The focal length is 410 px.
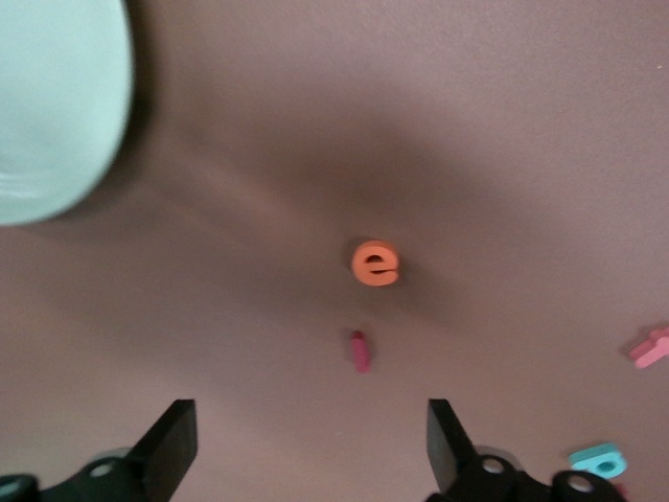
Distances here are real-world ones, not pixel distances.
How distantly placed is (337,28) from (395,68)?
0.032 m

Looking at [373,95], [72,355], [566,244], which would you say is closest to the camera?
[373,95]

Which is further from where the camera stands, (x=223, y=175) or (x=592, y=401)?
(x=592, y=401)

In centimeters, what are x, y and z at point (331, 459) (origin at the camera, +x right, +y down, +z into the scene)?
(-0.5, 15.8, 31.2)

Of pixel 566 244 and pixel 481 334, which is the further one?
pixel 481 334

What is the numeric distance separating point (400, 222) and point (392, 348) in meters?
0.087

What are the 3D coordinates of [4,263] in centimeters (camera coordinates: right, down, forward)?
(-21.7, 0.5, 26.2)

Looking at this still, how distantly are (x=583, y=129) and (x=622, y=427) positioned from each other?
0.204 meters

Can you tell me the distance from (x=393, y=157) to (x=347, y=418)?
189 mm

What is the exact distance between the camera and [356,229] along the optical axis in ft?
0.745

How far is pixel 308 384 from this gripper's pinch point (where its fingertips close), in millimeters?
120

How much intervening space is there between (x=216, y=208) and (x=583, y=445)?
0.291 metres

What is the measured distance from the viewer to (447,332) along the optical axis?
0.821ft

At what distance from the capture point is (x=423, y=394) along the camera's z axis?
0.274 metres

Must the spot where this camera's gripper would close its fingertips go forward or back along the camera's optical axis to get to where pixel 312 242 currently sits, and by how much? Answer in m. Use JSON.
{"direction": "forward", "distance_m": 0.069}

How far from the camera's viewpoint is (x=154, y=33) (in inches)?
7.58

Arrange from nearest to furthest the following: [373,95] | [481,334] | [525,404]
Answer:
[373,95]
[481,334]
[525,404]

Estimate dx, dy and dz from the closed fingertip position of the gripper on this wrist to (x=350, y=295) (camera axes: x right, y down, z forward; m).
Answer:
(0.018, -0.038, 0.082)

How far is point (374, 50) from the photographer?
0.614ft

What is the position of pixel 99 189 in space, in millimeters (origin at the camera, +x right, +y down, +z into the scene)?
(-137, -38, 232)

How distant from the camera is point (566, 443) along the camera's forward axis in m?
0.280

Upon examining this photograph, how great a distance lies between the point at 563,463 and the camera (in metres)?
0.288

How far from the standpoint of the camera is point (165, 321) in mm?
270

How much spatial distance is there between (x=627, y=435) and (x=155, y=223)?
0.335 metres

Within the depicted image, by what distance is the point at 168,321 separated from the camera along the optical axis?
0.884 ft

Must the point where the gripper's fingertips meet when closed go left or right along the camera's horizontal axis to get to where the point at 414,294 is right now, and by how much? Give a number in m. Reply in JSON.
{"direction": "right", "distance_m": 0.056}

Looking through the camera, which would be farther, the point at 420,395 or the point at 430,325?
the point at 420,395
